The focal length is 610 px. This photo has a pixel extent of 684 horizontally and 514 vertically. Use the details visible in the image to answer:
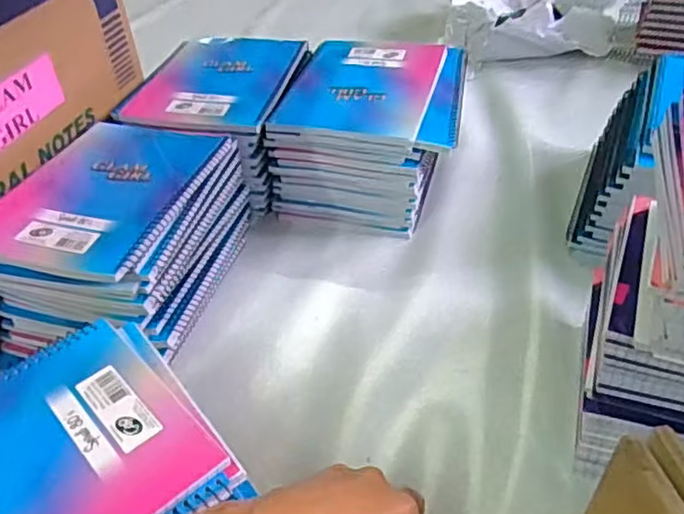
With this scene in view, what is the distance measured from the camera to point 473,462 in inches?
17.10

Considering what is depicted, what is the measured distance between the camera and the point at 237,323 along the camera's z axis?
56.9 cm

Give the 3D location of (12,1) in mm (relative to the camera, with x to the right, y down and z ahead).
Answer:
(-277, -215, 513)

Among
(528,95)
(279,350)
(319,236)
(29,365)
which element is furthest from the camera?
(528,95)

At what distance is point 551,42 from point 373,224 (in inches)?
17.29

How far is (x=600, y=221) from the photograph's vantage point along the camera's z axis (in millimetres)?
577

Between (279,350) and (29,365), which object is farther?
(279,350)

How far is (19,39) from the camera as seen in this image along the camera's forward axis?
1.732 ft

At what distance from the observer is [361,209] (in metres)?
0.645

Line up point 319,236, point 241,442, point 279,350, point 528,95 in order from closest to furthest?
point 241,442 < point 279,350 < point 319,236 < point 528,95

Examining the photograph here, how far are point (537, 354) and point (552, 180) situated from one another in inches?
10.09

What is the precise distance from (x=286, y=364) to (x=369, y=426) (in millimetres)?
97

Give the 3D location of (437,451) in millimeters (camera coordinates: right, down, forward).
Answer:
(71, 145, 453)

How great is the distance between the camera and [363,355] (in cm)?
53.4

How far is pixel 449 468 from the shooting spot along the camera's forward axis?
0.440 m

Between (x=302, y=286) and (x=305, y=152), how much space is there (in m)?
0.134

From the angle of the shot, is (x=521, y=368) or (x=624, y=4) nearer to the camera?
(x=521, y=368)

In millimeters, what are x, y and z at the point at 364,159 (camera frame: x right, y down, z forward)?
(22, -95, 599)

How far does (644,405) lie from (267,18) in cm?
95.1

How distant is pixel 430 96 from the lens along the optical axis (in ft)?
2.065

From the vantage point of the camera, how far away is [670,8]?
86.3cm

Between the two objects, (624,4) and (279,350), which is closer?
(279,350)

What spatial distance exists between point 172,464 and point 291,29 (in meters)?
0.953
